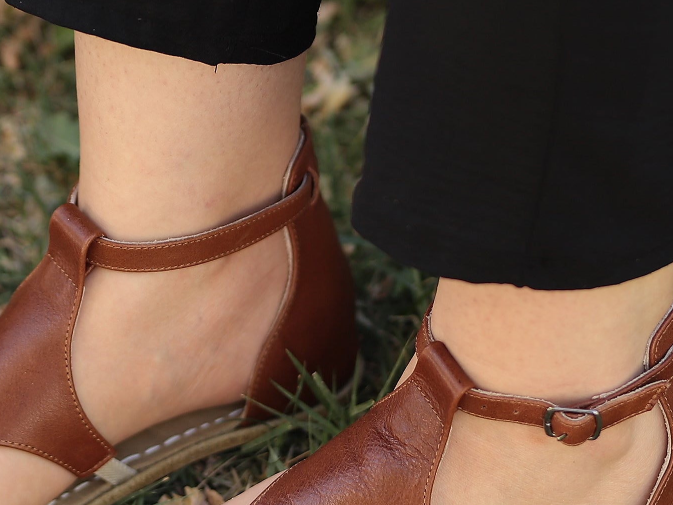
depth from camera for the ankle strap seen at (195, 242)
Round it.
Answer:
about 25 in
